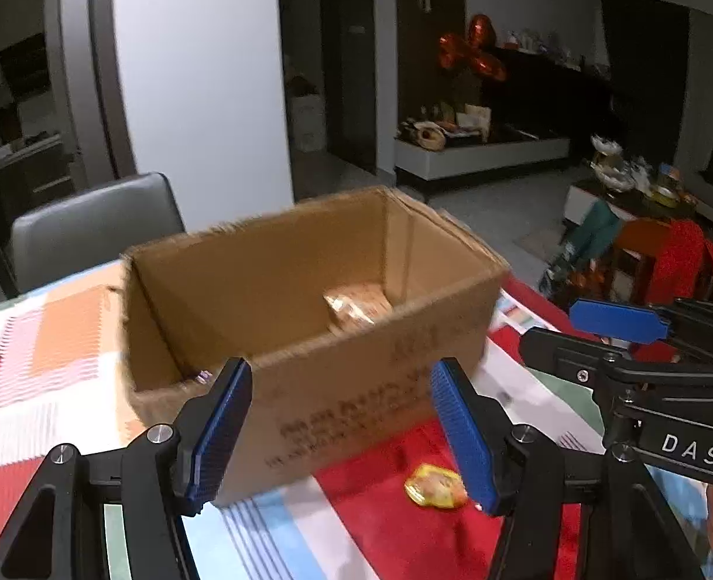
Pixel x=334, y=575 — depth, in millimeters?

Maybe 188 mm.

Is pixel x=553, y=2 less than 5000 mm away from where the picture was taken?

yes

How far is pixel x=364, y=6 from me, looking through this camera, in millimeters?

2137 mm or so.

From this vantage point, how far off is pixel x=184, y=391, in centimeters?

It's about 14.1 cm away.

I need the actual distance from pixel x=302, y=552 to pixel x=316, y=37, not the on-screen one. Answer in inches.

roughly 145.4 in

